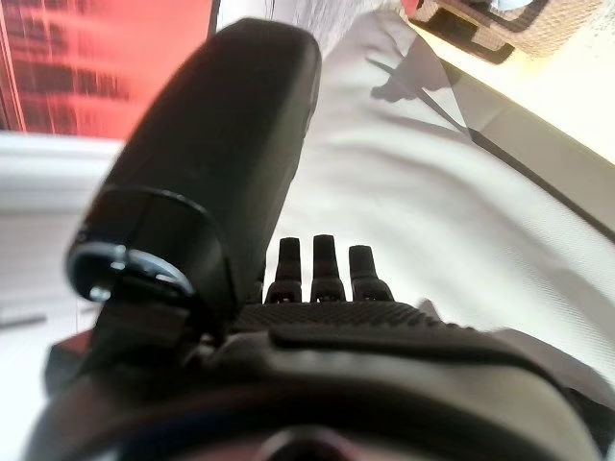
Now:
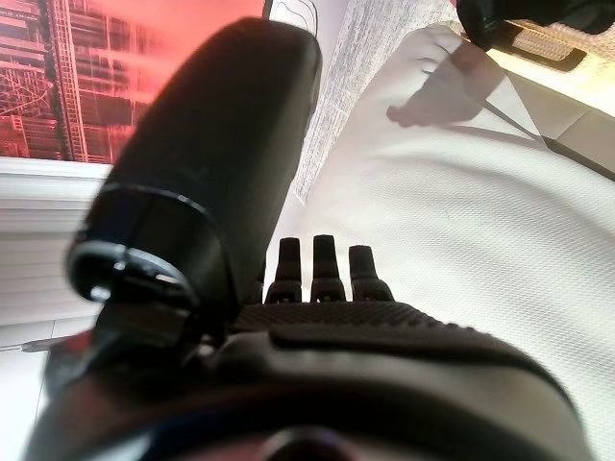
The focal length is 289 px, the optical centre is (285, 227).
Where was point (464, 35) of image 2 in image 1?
[408, 23]
